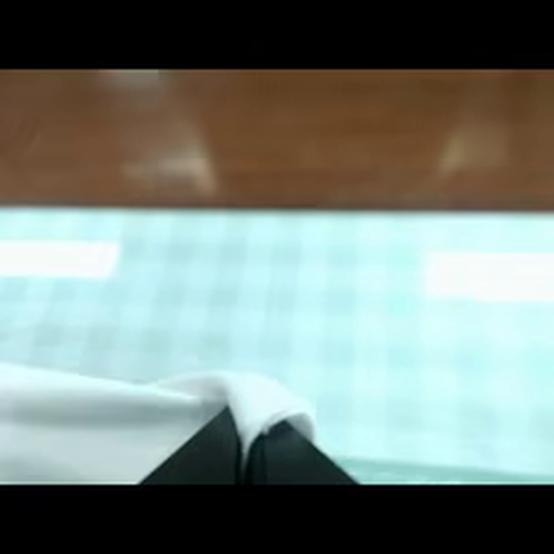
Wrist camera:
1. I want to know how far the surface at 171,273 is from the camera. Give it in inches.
approximately 31.9 inches
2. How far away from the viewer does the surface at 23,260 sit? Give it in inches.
approximately 33.8 inches
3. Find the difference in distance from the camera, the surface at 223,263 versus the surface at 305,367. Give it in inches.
approximately 4.2 inches
